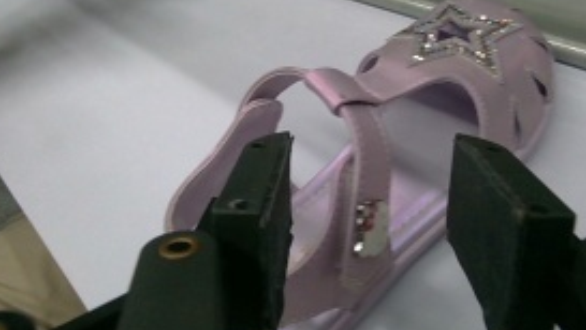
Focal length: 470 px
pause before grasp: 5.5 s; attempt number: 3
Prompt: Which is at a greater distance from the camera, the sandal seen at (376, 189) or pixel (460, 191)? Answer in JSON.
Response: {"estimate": "sandal seen at (376, 189)"}

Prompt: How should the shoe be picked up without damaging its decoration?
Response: Grip it gently by the sole or a plain part of the side, and avoid squeezing or scraping the shiny stones.

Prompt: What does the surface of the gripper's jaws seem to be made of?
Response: They look like they are made of hard black plastic or dark-coated metal.

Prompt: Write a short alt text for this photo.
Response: A gripper's two dark jaws reach toward a pale pinkish-purple sandal with a sparkly star on its toe.

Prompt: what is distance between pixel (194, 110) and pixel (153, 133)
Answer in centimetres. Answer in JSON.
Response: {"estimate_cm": 2.6}

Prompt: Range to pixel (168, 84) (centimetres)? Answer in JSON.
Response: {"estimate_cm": 28.8}

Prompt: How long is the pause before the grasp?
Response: The pause before the grasp is 5.5 seconds.

